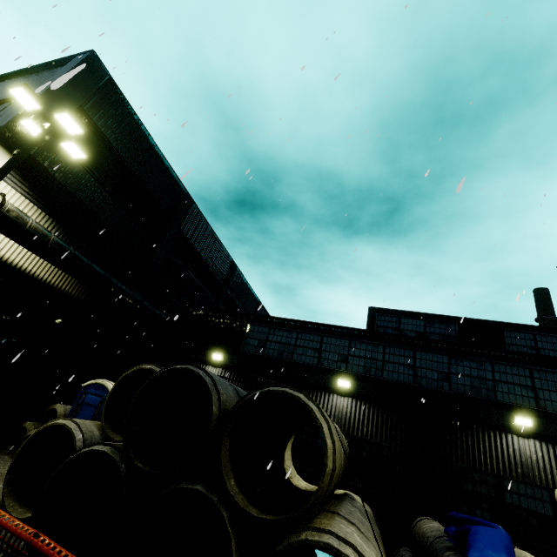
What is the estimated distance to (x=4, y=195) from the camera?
29.3 ft

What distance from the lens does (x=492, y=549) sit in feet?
16.0

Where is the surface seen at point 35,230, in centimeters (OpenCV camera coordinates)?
(-843, -167, 966)

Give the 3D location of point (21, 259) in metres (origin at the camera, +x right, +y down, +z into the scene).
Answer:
(-9.77, -0.71, 10.58)

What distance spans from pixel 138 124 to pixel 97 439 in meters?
14.9

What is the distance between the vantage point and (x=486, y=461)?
9188mm

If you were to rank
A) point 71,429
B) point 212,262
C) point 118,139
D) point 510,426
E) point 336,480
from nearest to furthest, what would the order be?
point 336,480 < point 71,429 < point 510,426 < point 118,139 < point 212,262

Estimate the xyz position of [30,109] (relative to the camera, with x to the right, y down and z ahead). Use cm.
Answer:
(-799, -547, 899)

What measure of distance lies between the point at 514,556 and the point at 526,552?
4193 millimetres

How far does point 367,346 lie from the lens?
12.2 m

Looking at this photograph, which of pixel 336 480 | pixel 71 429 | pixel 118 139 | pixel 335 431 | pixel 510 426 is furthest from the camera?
pixel 118 139

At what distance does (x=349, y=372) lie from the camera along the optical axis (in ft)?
38.7

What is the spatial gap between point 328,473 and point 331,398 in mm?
7517

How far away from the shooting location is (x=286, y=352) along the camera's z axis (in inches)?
512

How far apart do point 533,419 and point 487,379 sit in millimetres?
1629

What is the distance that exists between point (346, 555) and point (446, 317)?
45.3ft

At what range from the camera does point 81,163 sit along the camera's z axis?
40.4 ft

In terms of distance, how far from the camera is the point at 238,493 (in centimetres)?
457

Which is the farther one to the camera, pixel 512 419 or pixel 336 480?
pixel 512 419

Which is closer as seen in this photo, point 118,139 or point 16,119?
point 16,119

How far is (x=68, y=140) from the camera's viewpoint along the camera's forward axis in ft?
32.4

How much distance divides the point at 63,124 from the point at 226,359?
1096cm

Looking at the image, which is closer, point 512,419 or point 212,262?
point 512,419
